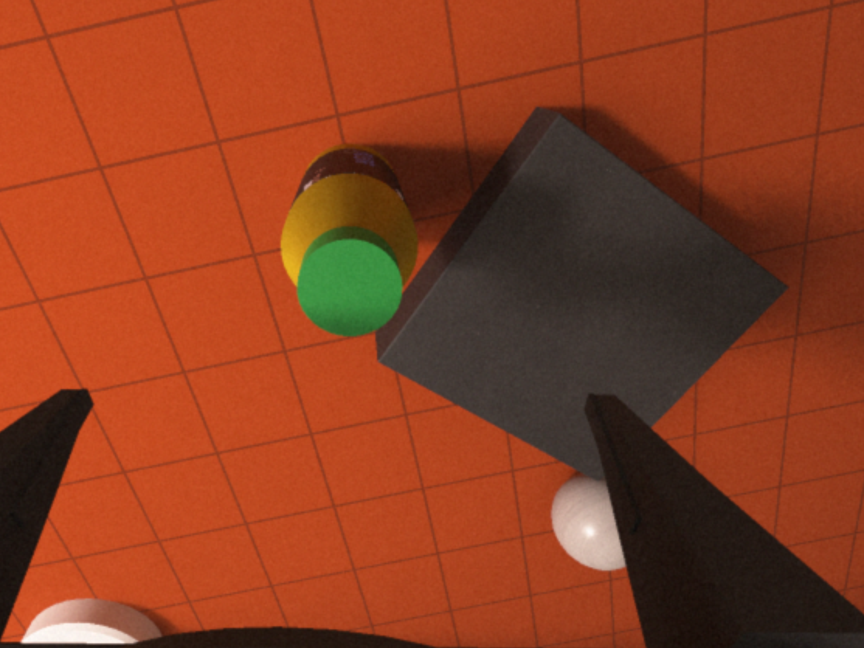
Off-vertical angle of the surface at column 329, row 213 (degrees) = 24
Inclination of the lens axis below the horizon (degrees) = 63
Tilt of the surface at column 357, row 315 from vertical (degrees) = 90
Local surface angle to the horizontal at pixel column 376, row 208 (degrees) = 66
